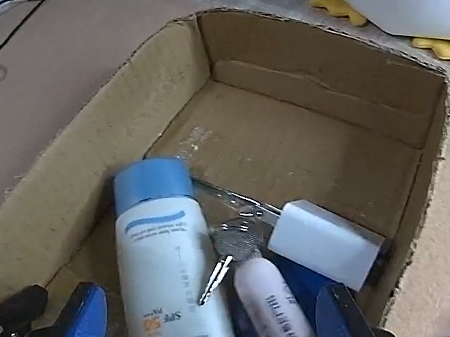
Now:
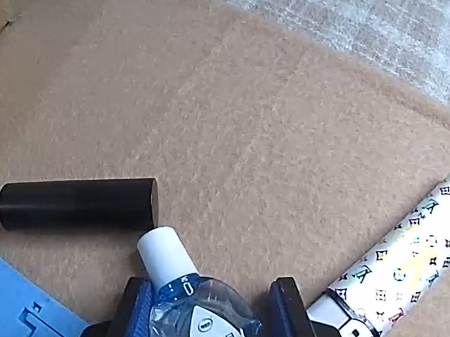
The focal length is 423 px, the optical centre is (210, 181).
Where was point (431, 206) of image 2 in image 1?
out of view
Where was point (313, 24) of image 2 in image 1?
out of view
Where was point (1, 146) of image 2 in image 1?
out of view
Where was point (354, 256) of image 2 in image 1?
out of view
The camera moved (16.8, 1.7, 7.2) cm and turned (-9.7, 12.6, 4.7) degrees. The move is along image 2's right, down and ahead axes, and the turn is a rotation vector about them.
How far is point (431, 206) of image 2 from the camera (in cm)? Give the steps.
Match in image 1: out of view, so can't triangulate
Estimated depth ≈ 12.9 cm
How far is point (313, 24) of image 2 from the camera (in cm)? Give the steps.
Match in image 1: out of view, so can't triangulate
Estimated depth ≈ 17.8 cm
